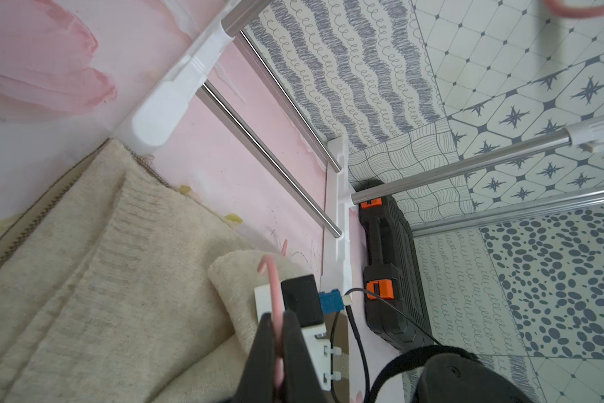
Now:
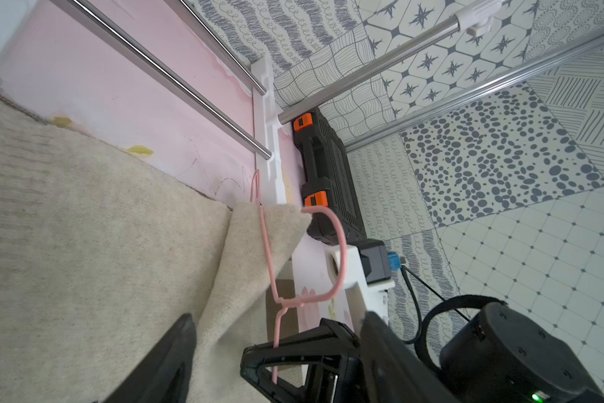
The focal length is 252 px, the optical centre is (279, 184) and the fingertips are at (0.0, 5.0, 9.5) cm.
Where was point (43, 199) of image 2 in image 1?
[143, 255]
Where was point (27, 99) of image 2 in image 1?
[163, 168]
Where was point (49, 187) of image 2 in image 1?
[149, 244]
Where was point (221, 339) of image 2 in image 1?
out of view
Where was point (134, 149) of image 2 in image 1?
[229, 217]
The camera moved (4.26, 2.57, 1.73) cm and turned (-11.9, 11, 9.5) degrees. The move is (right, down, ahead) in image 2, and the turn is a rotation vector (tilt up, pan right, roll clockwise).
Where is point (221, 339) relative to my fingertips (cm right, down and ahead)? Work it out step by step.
Match in image 1: out of view, so can't triangulate
Estimated depth ~ 25.7 cm
Right of the camera ~ -5.9 cm
Down from the camera ~ 14.9 cm
From the fingertips = (right, down, depth) - fingertips = (-5.9, 14.9, 25.7) - (0.0, 5.0, 9.5) = (-5.9, 9.9, 16.2) cm
Is that point where the fingertips would close? no
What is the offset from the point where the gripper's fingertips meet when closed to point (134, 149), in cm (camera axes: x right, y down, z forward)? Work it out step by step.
Match in image 1: (229, 217)
Lens distortion: small
Without the rotation = (229, 217) rotated by (11.9, -11, -9.5) degrees = (179, 177)
Shift in x = 179 - 134 = 45 px
Pixels from centre = 179 - 279 = -100 px
Depth = (focal length * move right - pixels from centre * move ahead) / shift = (252 * 4.26 - (-100) * 1.73) / 45 = (1073.52 - (-173)) / 45 = 1246.52 / 45 = 27.7 cm
Right of the camera ~ -16.0 cm
Down from the camera ~ -3.5 cm
From the fingertips = (right, down, depth) - fingertips = (-16.0, -3.5, 27.7) - (0.0, 5.0, 9.5) = (-16.0, -8.5, 18.2) cm
Is that point where the fingertips would close? no
